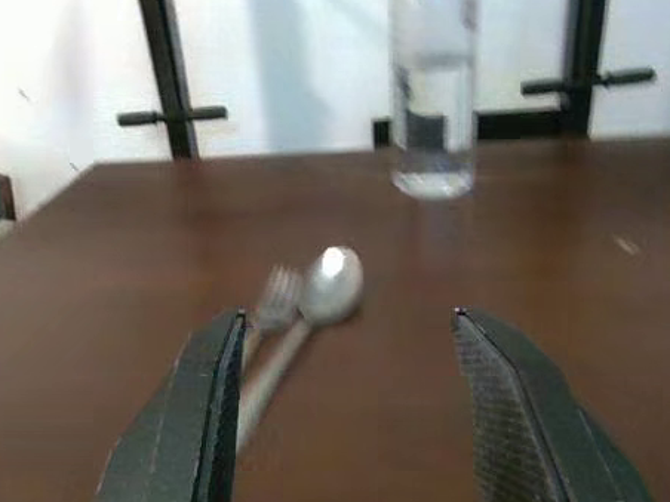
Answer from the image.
Input: Estimate the camera's range to the spot at pixel (217, 402).
Output: 8.1cm
Input: Quick one: depth of the spot at pixel (504, 376)?
Output: 9.0cm
Input: What depth would a depth sensor at the camera report for the spot at pixel (147, 27)?
Output: 121.5cm
